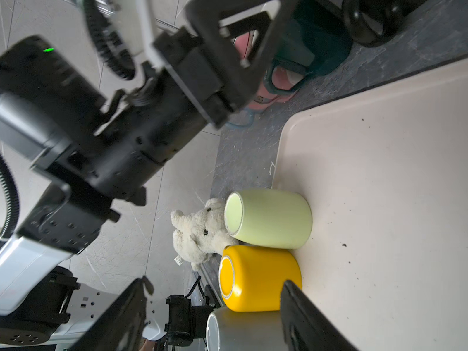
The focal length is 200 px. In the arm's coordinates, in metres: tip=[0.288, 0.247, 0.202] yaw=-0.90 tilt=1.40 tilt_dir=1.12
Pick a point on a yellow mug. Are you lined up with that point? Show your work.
Yellow mug: at (255, 269)
Going straight down, the gripper lands at: (436, 301)
Error right in the picture ≈ -0.136 m
Error up in the picture ≈ 0.043 m
Picture right, in the arm's axes = (cos(yaw), sin(yaw)) = (cos(-0.90), sin(-0.90)) = (0.622, -0.783)
Picture up, in the arm's axes = (-sin(yaw), cos(yaw)) = (0.783, 0.622)
Move = error right × picture right + error up × picture up = -0.136 × (0.622, -0.783) + 0.043 × (0.783, 0.622) = (-0.051, 0.133) m
Target = tip + move = (0.288, 0.247) + (-0.051, 0.133) = (0.237, 0.380) m
Distance to move = √((-0.051)² + 0.133²) = 0.142 m
Lined up (within 0.02 m)? 0.142 ≥ 0.02, so no
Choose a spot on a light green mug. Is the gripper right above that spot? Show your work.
Light green mug: at (269, 220)
Going straight down, the gripper lands at: (436, 301)
Error right in the picture ≈ -0.095 m
Error up in the picture ≈ 0.091 m
Picture right, in the arm's axes = (cos(yaw), sin(yaw)) = (cos(-0.90), sin(-0.90)) = (0.622, -0.783)
Picture up, in the arm's axes = (-sin(yaw), cos(yaw)) = (0.783, 0.622)
Move = error right × picture right + error up × picture up = -0.095 × (0.622, -0.783) + 0.091 × (0.783, 0.622) = (0.012, 0.131) m
Target = tip + move = (0.288, 0.247) + (0.012, 0.131) = (0.300, 0.378) m
Distance to move = √(0.012² + 0.131²) = 0.132 m
Lined up (within 0.02 m)? 0.132 ≥ 0.02, so no
